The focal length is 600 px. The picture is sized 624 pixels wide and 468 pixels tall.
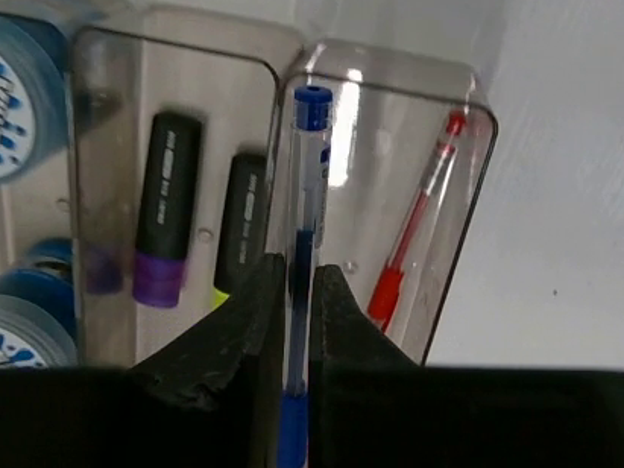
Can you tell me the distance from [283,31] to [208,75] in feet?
0.14

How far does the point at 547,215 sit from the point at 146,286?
0.20m

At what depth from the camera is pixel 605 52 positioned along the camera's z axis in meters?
0.24

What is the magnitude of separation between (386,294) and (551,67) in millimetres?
137

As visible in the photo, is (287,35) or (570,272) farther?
(570,272)

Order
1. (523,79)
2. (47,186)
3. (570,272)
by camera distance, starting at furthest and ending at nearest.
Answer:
(47,186) > (570,272) > (523,79)

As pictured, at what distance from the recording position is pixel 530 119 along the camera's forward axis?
26.0 cm

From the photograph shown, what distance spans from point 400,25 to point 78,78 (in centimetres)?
13.2

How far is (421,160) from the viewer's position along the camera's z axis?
0.28 metres

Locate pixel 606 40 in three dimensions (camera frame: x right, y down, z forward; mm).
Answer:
(122, -80, 239)

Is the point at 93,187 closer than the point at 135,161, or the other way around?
the point at 93,187

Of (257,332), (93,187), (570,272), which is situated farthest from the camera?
(570,272)

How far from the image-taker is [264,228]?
11.96 inches

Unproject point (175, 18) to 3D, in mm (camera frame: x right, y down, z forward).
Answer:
(-61, -96, 263)

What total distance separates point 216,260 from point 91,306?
64mm

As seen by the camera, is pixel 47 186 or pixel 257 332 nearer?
pixel 257 332

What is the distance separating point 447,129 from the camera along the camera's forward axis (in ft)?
0.88

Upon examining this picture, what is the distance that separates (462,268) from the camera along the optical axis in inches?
11.92

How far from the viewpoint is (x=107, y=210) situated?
0.29 m

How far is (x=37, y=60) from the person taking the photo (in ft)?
0.70

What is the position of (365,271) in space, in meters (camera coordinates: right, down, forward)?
(0.028, 0.019, 0.313)

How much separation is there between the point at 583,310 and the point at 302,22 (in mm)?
201

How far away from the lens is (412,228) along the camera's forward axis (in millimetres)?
296
